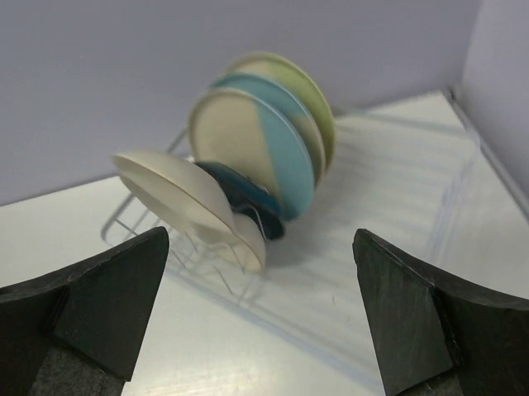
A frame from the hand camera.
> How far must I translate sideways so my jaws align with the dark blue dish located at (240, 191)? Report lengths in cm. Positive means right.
-3.6
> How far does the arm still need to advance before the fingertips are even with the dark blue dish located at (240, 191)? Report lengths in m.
0.189
